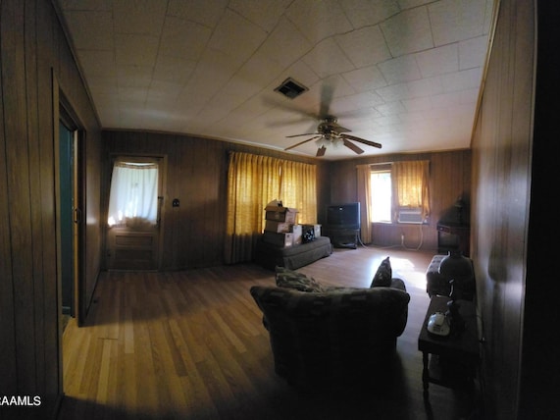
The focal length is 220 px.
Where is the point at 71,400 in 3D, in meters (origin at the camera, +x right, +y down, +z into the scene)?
(-1.22, 1.11, 1.22)

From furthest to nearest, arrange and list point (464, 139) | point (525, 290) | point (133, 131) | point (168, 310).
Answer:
1. point (464, 139)
2. point (133, 131)
3. point (168, 310)
4. point (525, 290)

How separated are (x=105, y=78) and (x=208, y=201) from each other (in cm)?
231

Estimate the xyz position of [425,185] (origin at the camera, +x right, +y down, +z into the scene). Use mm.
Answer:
(3160, -531, 5142)

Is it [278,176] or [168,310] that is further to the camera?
[278,176]

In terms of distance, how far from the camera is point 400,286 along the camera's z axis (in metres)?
1.87

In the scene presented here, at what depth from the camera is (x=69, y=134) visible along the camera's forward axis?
2.06m

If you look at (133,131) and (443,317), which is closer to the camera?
(443,317)

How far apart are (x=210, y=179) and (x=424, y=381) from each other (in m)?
3.71

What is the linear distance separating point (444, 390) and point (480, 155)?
210 cm

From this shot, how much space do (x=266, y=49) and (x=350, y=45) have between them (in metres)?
0.59

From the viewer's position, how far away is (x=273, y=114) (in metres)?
2.81

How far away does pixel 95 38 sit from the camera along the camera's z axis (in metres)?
1.44

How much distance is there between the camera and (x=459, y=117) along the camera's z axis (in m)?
2.97

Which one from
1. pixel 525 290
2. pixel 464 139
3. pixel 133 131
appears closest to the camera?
pixel 525 290

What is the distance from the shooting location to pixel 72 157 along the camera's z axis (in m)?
1.99

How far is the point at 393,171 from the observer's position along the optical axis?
538 cm

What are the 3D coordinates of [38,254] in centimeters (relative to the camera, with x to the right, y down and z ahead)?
(-110, 20, 94)

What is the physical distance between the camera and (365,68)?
6.08 ft

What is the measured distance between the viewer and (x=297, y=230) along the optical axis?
13.6 feet

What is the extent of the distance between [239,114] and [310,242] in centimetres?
263

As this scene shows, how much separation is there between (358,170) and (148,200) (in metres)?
4.86

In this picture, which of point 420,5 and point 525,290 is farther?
point 420,5
